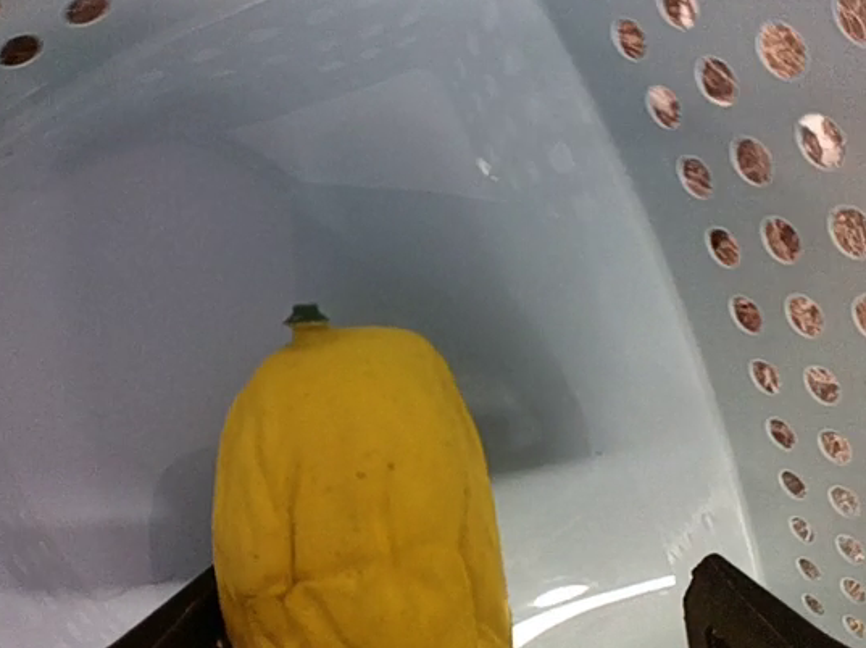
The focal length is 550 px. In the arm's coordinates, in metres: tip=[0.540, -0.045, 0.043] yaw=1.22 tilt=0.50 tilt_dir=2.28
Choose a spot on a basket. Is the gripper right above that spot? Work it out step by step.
Basket: at (653, 162)
Going straight down, the gripper lands at: (468, 598)
Offset right in the image ≈ 0.042 m
Offset up in the image ≈ 0.083 m
Image right, in the arm's axes = (cos(yaw), sin(yaw)) = (cos(1.22), sin(1.22)) = (0.344, 0.939)
Image up, in the arm's axes = (-sin(yaw), cos(yaw)) = (-0.939, 0.344)
Move = offset right * image right + offset up * image up = 0.042 * (0.344, 0.939) + 0.083 * (-0.939, 0.344) = (-0.063, 0.068) m
Goal = tip + move = (0.540, -0.045) + (-0.063, 0.068) = (0.477, 0.023) m
Distance to move = sqrt((-0.063)^2 + 0.068^2) = 0.093 m
Lined up (within 0.02 m)? 0.093 >= 0.02, so no
